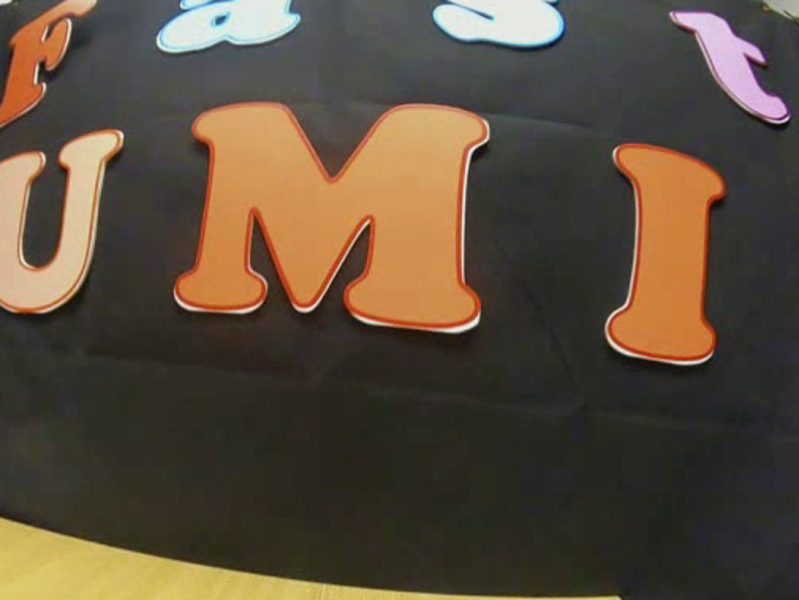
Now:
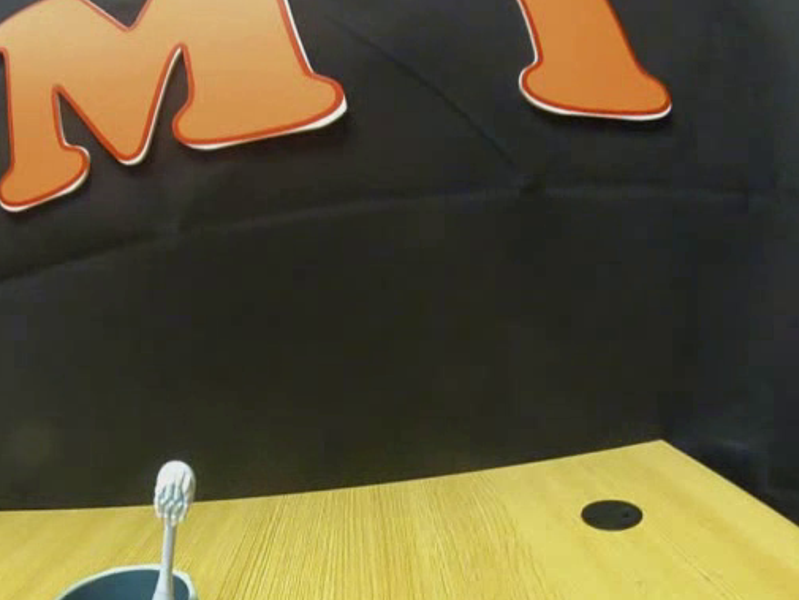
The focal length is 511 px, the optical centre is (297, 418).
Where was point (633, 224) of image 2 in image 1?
[647, 442]
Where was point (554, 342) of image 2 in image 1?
[561, 517]
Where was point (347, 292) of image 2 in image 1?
[430, 454]
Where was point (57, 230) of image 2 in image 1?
[217, 336]
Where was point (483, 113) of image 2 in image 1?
[570, 340]
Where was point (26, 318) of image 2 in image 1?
[164, 398]
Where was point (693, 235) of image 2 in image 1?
[689, 455]
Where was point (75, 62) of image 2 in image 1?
[276, 191]
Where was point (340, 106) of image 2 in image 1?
[474, 319]
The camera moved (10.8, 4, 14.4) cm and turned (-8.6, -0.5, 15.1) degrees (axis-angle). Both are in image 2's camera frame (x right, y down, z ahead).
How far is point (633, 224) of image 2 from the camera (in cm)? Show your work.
Match in image 1: (647, 442)
Lens distortion: too large to triangulate
Depth ≈ 33.5 cm
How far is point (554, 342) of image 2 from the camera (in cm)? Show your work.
Match in image 1: (561, 517)
Lens distortion: too large to triangulate
Depth ≈ 40.1 cm
